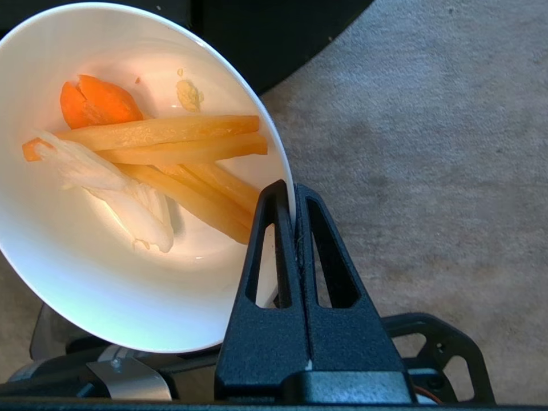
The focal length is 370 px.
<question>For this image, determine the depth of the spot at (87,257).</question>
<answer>153 mm.</answer>
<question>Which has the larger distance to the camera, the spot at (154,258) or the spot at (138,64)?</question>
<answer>The spot at (154,258).</answer>
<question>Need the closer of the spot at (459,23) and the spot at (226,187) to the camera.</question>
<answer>The spot at (226,187).</answer>
